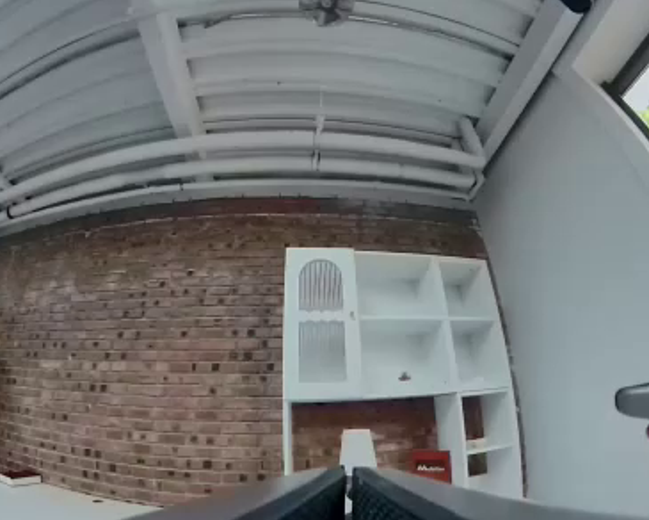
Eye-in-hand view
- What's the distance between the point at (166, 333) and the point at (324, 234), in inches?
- 42.5 inches
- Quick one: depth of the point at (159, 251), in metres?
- 1.601 metres
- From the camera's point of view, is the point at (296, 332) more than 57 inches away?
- no
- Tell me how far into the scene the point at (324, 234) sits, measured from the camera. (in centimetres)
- 170.6 centimetres
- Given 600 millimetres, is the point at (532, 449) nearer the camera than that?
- no
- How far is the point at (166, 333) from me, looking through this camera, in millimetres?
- 1320 millimetres
